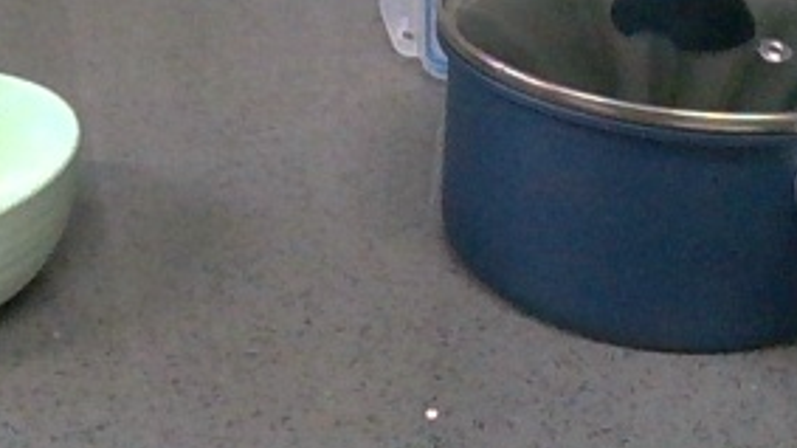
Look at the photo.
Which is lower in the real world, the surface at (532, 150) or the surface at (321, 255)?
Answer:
The surface at (321, 255).
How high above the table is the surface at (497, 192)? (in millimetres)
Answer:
43 mm.
